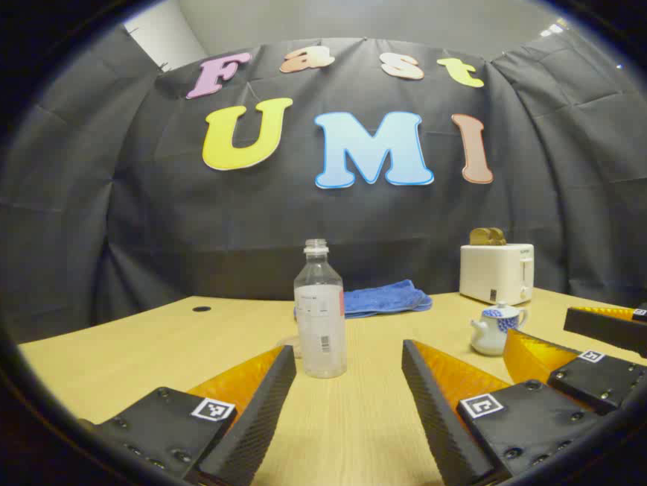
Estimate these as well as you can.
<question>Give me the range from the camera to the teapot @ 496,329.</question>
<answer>around 26.6 cm</answer>
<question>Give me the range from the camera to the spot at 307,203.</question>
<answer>around 74.8 cm</answer>
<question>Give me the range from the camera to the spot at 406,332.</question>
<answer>around 43.6 cm</answer>
